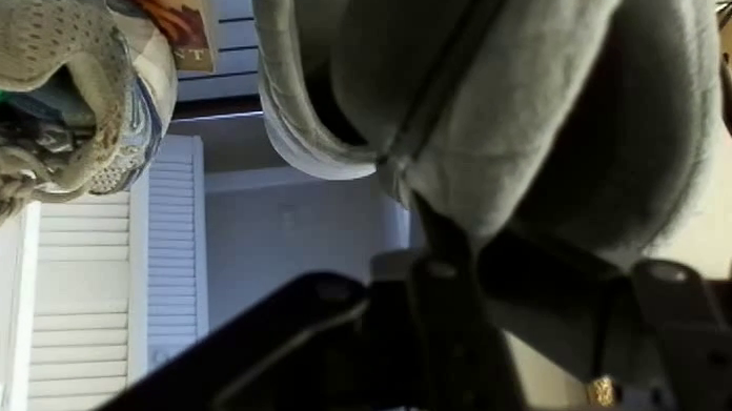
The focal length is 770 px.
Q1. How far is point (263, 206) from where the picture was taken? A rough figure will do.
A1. Around 319 centimeters

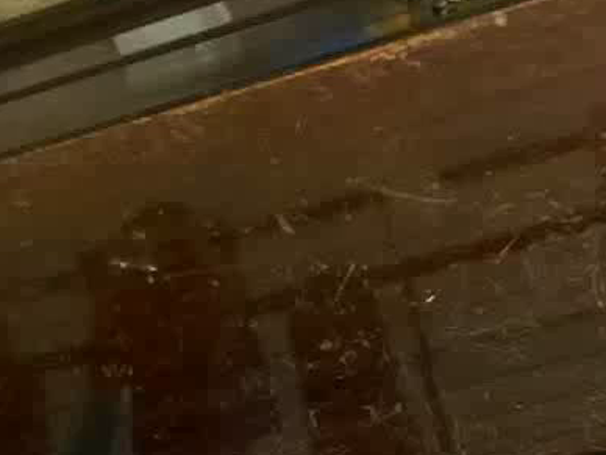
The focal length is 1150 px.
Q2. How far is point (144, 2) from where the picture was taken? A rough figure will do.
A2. Around 120 centimeters

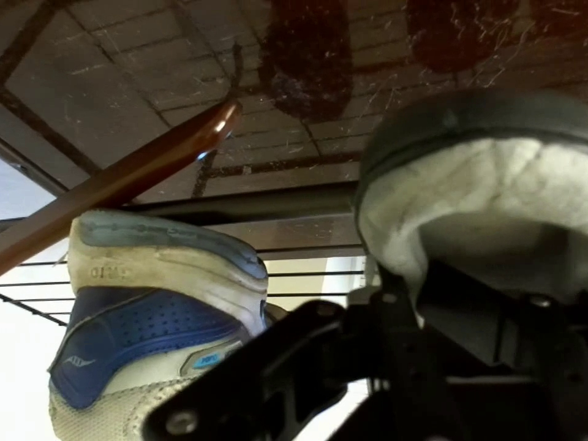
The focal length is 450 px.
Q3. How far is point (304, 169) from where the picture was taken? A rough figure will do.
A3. Around 43 centimeters

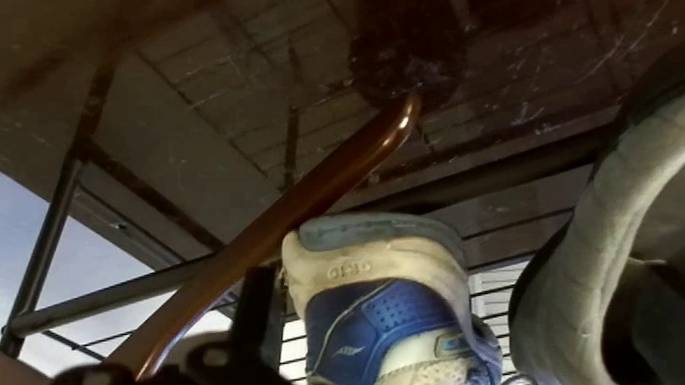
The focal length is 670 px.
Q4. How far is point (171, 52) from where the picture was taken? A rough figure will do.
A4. Around 44 centimeters

